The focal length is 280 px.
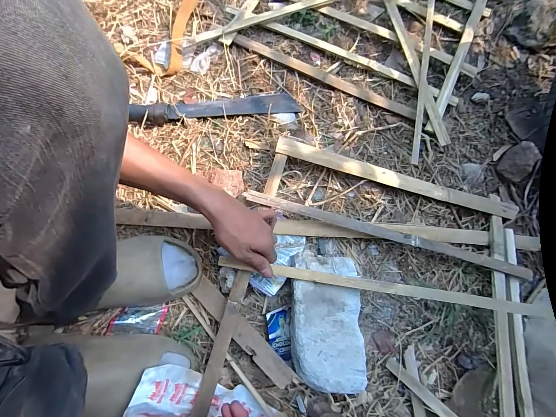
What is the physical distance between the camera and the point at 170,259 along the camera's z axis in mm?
466

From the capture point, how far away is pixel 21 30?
0.355 feet

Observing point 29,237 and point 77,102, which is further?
point 29,237

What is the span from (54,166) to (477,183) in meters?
0.65

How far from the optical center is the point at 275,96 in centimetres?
56.8

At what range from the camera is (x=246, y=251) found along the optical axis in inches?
15.67

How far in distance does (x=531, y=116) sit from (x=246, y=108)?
58.8 cm

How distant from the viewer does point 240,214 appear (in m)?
0.39

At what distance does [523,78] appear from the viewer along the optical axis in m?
0.61

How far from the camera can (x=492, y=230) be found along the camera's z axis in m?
0.52

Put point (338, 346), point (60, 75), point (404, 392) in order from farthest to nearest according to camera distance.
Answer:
point (404, 392) > point (338, 346) > point (60, 75)

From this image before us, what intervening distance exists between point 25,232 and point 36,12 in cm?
13.1

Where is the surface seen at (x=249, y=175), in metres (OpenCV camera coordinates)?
(-0.053, -0.062, 0.528)

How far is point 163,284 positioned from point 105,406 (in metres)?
0.17

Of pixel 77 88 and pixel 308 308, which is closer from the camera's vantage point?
pixel 77 88

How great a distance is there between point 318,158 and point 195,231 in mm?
252

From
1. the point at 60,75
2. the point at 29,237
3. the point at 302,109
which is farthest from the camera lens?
the point at 302,109

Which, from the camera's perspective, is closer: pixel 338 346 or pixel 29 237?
pixel 29 237

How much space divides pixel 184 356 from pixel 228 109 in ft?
1.44

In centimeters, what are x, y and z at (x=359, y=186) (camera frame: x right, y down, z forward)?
(15.2, -4.0, 53.0)

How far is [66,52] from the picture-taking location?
0.403 feet

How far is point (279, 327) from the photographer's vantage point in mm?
473

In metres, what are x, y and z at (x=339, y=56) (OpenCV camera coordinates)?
(0.127, -0.317, 0.589)
